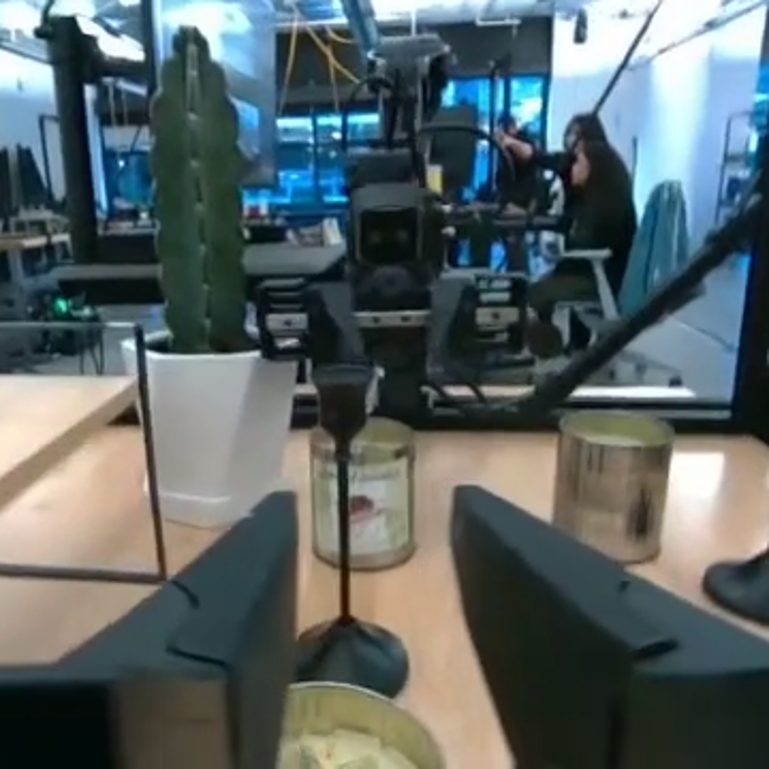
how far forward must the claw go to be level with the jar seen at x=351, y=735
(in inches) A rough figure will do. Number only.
3

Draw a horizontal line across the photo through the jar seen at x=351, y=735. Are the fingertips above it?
yes

